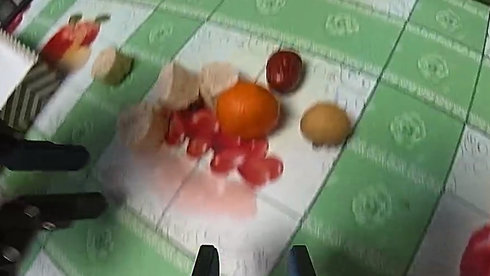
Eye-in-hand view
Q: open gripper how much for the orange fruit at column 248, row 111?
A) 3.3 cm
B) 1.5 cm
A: A
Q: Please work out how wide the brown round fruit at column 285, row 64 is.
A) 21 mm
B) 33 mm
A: A
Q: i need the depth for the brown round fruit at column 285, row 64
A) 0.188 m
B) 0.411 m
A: A
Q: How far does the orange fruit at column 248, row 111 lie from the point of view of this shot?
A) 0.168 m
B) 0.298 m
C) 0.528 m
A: A
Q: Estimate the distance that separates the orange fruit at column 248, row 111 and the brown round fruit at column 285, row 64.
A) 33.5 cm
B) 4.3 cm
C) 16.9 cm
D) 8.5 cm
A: B
